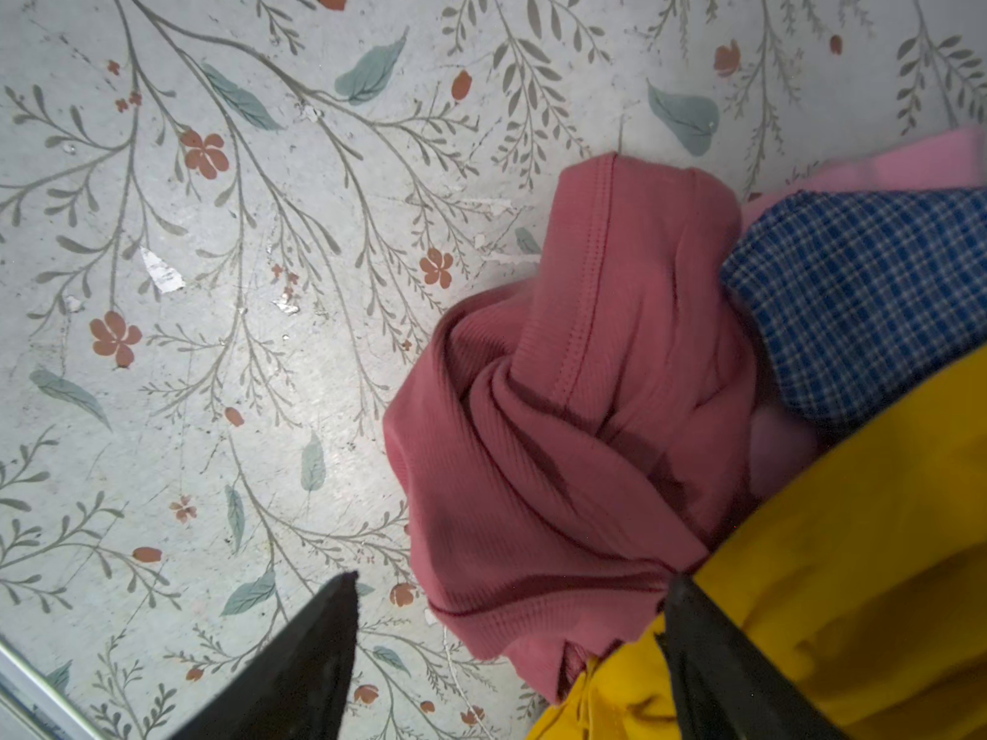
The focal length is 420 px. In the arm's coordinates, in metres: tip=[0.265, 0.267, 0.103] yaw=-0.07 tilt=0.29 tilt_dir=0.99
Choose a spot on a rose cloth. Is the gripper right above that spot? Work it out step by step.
Rose cloth: at (584, 398)
Spot straight below the gripper: (499, 535)
Offset right in the image ≈ 0.026 m
Offset up in the image ≈ 0.033 m
Image right, in the arm's axes = (cos(yaw), sin(yaw)) = (cos(-0.07), sin(-0.07)) = (0.998, -0.070)
Image up, in the arm's axes = (-sin(yaw), cos(yaw)) = (0.070, 0.998)
Move = offset right · image right + offset up · image up = 0.026 · (0.998, -0.070) + 0.033 · (0.070, 0.998) = (0.028, 0.031) m
Goal = tip + move = (0.265, 0.267) + (0.028, 0.031) = (0.293, 0.298) m
Length of the move = √(0.028² + 0.031²) = 0.042 m
Lined up (within 0.02 m)? 0.042 ≥ 0.02, so no
